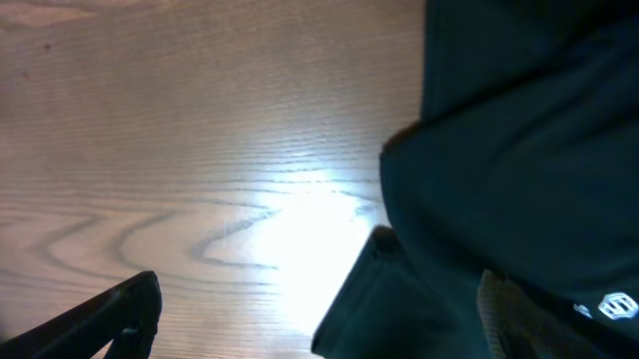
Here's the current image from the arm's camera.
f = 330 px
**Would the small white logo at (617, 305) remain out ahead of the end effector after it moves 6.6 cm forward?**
yes

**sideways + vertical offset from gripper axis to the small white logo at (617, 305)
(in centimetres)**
Shift 23.2 cm to the right and 12.2 cm down.

